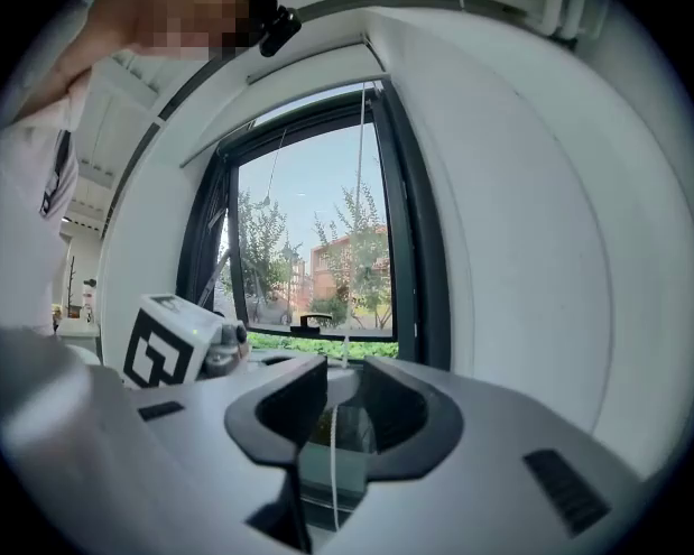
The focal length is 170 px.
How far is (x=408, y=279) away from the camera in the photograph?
0.965 feet

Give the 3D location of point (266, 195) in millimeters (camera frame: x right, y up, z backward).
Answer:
(-329, 333, -608)

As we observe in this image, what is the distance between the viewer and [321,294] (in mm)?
576

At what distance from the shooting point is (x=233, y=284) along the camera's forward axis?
0.65 metres

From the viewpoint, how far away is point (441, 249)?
252 mm

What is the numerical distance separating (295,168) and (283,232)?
0.26 meters

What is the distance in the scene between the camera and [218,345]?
0.10m

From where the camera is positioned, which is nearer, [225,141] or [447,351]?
[447,351]

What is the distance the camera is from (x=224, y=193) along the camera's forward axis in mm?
594

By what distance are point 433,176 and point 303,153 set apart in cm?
53.4

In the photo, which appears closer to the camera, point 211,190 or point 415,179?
point 415,179

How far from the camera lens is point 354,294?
54.4 centimetres

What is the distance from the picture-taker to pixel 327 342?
22.24 inches

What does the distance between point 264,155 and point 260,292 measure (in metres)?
0.58

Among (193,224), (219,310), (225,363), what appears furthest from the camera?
(219,310)

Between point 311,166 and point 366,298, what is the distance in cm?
51.8

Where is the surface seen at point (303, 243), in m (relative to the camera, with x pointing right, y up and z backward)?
(-0.155, 0.119, -0.580)

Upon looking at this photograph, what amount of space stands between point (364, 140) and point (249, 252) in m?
0.62

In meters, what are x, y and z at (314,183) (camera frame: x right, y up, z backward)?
(-0.117, 0.339, -0.554)

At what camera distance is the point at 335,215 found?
1.780 ft

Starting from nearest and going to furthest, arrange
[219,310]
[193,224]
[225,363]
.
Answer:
[225,363] < [193,224] < [219,310]

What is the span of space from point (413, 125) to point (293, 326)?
710 mm

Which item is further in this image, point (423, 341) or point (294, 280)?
point (294, 280)
